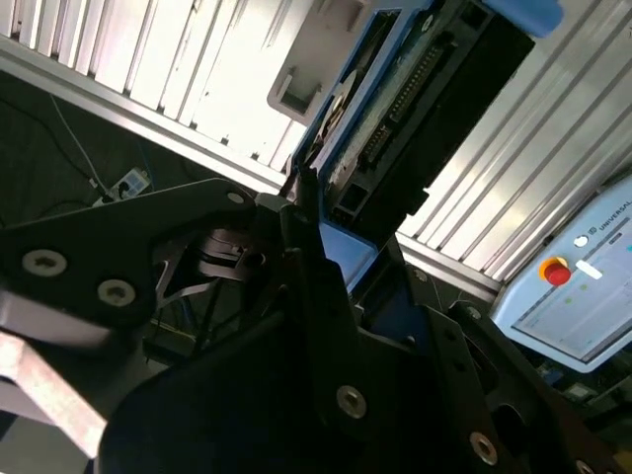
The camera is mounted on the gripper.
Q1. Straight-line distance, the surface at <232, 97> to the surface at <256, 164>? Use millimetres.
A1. 82 millimetres

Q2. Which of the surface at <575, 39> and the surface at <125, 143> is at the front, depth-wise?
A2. The surface at <575, 39>

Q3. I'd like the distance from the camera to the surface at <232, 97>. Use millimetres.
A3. 443 millimetres

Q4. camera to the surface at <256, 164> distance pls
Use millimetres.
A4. 481 millimetres

